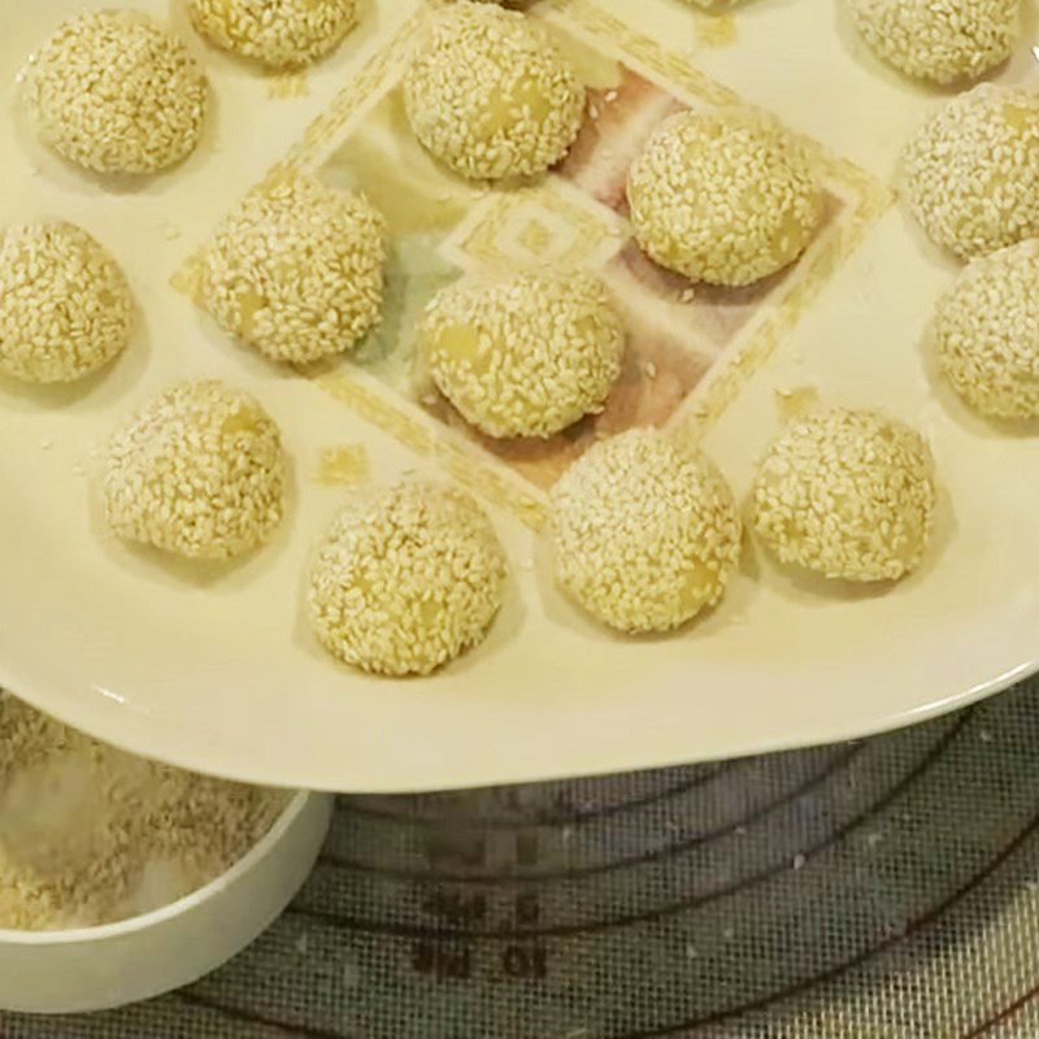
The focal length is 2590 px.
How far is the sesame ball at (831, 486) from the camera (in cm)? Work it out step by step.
Endpoints: (750, 496), (937, 496)
Physical size ≈ 3.6 cm
Apparent size = 937 - 750 = 187 px
Distance from the camera = focal length * physical size / apparent size = 2590 * 3.6 / 187 = 49.9 cm
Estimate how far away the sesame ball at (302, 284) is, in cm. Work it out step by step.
Endpoints: (194, 272), (385, 272)
Physical size ≈ 3.8 cm
Apparent size = 385 - 194 = 191 px
Distance from the camera = focal length * physical size / apparent size = 2590 * 3.8 / 191 = 51.5 cm
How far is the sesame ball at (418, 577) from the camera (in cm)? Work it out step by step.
Endpoints: (308, 577), (506, 577)
Physical size ≈ 3.8 cm
Apparent size = 506 - 308 = 198 px
Distance from the camera = focal length * physical size / apparent size = 2590 * 3.8 / 198 = 49.7 cm
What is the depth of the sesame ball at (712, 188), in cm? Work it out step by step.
Endpoints: (625, 195), (824, 195)
Physical size ≈ 4.0 cm
Apparent size = 824 - 625 = 199 px
Distance from the camera = focal length * physical size / apparent size = 2590 * 4.0 / 199 = 52.1 cm
